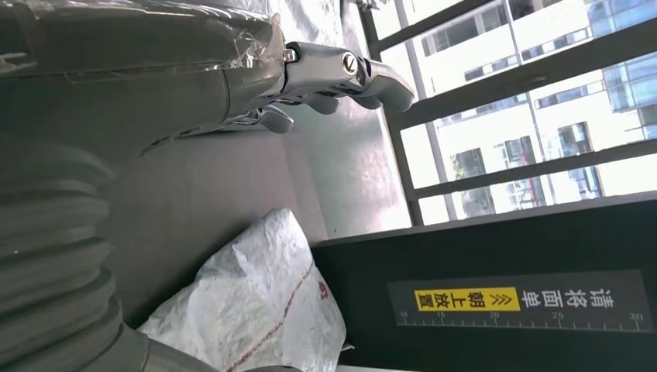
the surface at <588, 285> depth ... 24.7 cm
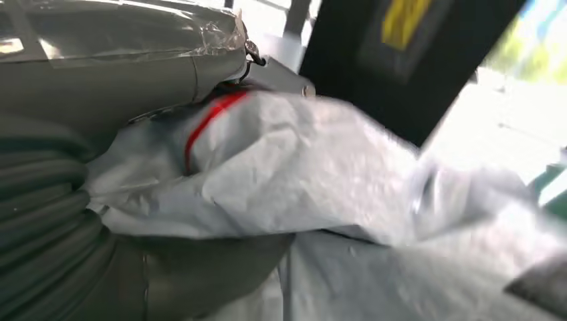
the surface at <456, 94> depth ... 25.2 cm
